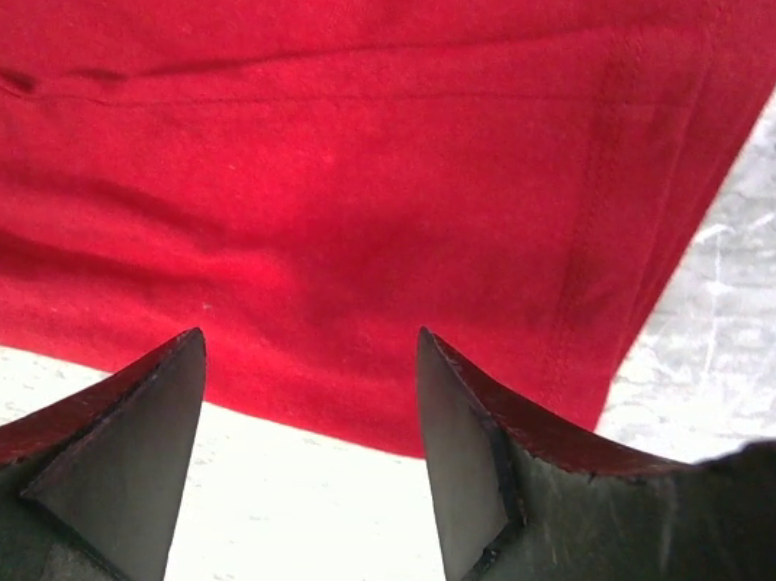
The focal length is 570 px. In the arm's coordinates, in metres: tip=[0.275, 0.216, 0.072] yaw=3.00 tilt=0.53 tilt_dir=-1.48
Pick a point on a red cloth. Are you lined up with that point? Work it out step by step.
Red cloth: pixel (311, 147)
Going straight down, the gripper lands at: (334, 271)
Error right in the picture ≈ -0.008 m
Error up in the picture ≈ 0.043 m
Picture right, in the arm's axes = (cos(yaw), sin(yaw)) = (cos(3.00), sin(3.00)) = (-0.990, 0.141)
Picture up, in the arm's axes = (-sin(yaw), cos(yaw)) = (-0.141, -0.990)
Move = error right × picture right + error up × picture up = -0.008 × (-0.990, 0.141) + 0.043 × (-0.141, -0.990) = (0.002, -0.044) m
Target = tip + move = (0.275, 0.216) + (0.002, -0.044) = (0.277, 0.172) m
Length of the move = √(0.002² + (-0.044)²) = 0.044 m
Lined up (within 0.02 m)? 0.044 ≥ 0.02, so no
